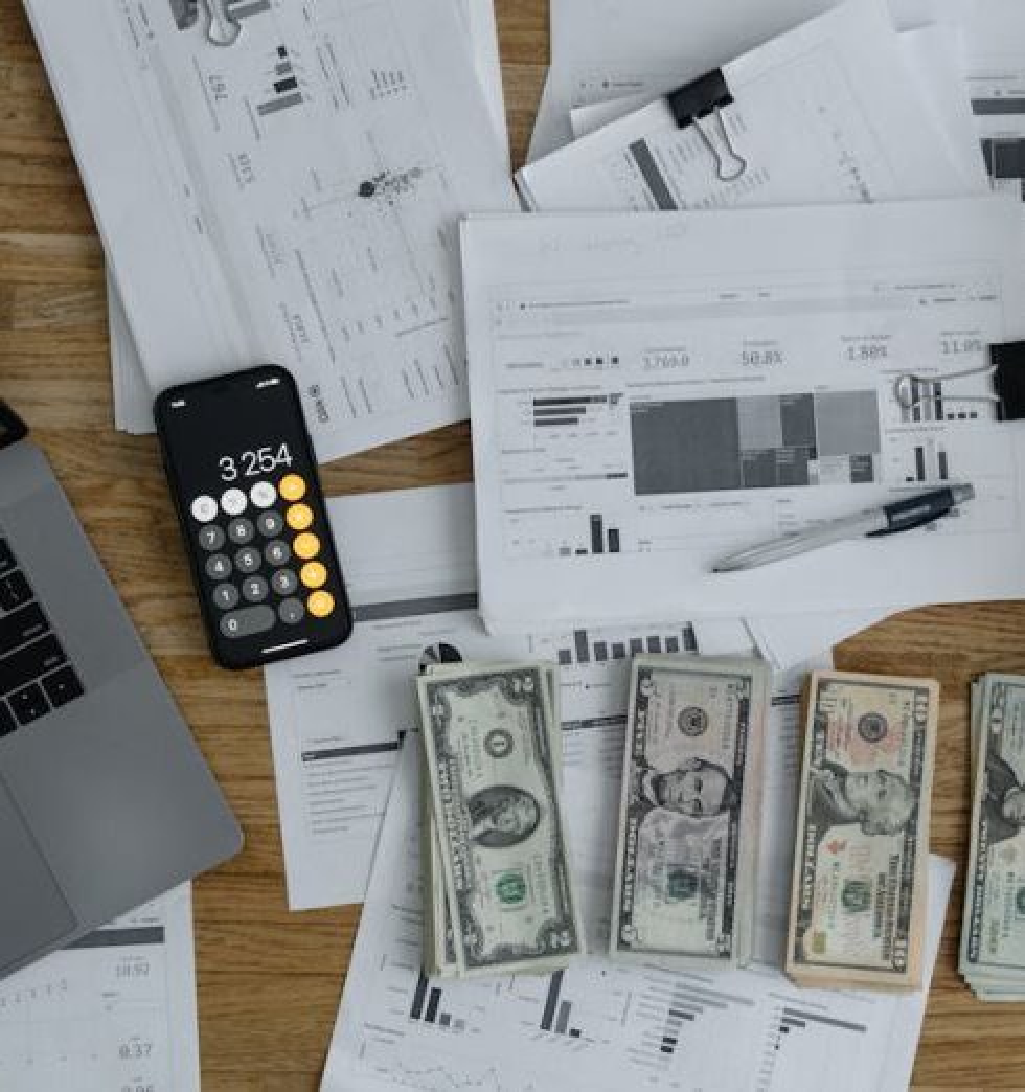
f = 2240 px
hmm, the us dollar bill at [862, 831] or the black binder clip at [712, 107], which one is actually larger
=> The us dollar bill.
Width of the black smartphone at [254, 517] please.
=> Approx. 0.073 meters.
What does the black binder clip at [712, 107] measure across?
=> Approx. 0.030 meters.
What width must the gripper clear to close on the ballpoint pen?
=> Approx. 0.010 meters.
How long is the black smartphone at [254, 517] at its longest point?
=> Approx. 0.146 meters.
